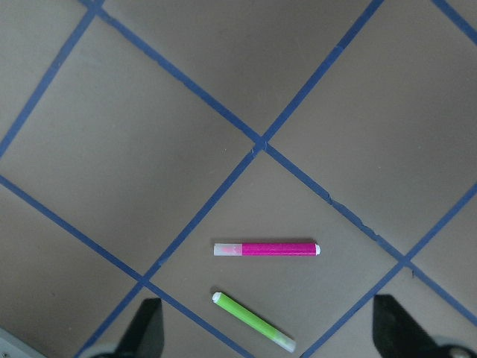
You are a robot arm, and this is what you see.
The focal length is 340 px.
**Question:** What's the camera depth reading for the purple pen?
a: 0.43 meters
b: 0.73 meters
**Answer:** a: 0.43 meters

